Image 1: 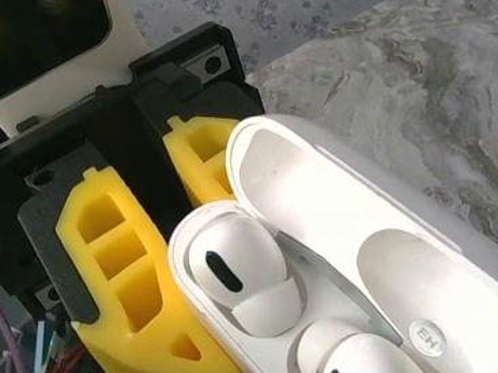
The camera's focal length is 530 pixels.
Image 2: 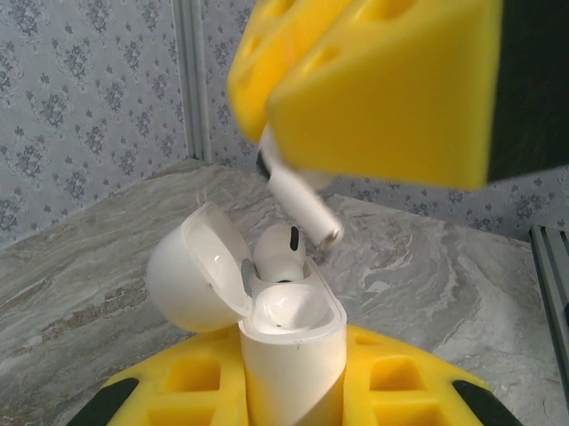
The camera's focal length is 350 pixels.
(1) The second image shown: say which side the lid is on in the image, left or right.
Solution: left
